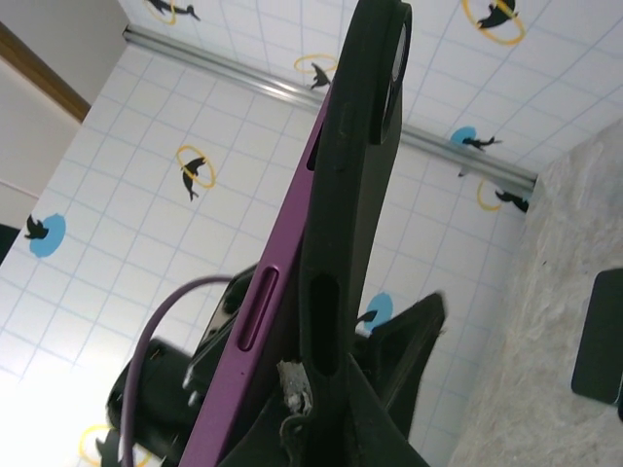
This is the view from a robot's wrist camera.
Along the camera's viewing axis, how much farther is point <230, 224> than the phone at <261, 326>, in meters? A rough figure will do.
0.71 m
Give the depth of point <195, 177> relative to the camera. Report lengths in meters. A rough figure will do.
0.81 m
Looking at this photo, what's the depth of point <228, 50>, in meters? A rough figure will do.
0.80 m
